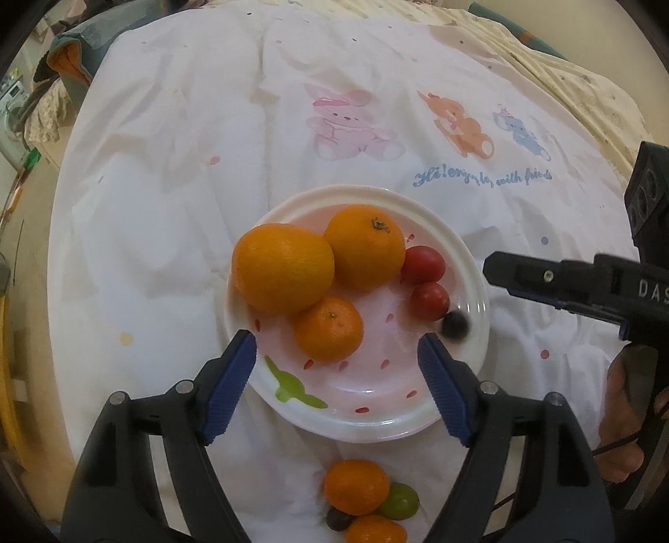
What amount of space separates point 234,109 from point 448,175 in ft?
0.819

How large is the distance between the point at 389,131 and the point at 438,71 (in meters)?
0.266

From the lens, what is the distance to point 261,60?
28.5 cm

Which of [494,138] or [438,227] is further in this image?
[494,138]

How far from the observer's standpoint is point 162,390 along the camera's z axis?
5.01 inches

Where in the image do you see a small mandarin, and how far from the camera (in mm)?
(328, 328), 155 mm

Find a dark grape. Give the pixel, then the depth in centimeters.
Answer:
(455, 325), 17.7 centimeters

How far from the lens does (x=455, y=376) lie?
3.15 inches

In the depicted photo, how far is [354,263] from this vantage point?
16.6cm

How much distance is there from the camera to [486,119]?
31.3 centimetres

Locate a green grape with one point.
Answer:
(399, 506)

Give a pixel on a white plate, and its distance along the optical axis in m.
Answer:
(368, 422), 0.142 m

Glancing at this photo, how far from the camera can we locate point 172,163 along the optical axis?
0.204 metres

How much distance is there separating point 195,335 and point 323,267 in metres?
0.100

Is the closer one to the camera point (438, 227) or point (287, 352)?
point (287, 352)

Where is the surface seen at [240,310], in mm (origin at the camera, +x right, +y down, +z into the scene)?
(-63, 28, 159)

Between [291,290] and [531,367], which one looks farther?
[531,367]

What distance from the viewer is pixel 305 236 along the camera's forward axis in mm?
147

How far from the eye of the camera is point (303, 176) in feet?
0.741

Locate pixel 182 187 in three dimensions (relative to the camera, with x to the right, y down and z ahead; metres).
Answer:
(-0.139, -0.073, 0.195)

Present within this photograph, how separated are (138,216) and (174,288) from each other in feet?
0.268
